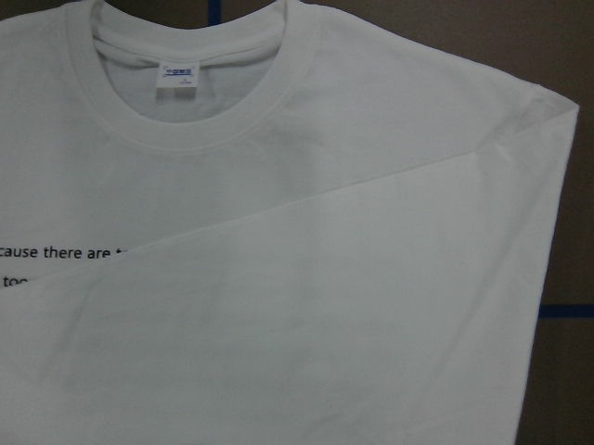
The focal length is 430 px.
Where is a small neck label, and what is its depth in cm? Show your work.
Position in the image: (174, 74)
Endpoints: (158, 75), (197, 75)
Apparent span = 197 - 158 = 39 px
Physical span ≈ 3.0 cm
Depth = focal length × physical span / apparent span = 430 × 3.0 / 39 = 33.1 cm
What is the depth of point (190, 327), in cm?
31.2
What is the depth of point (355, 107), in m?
0.325
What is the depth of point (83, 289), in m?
0.315
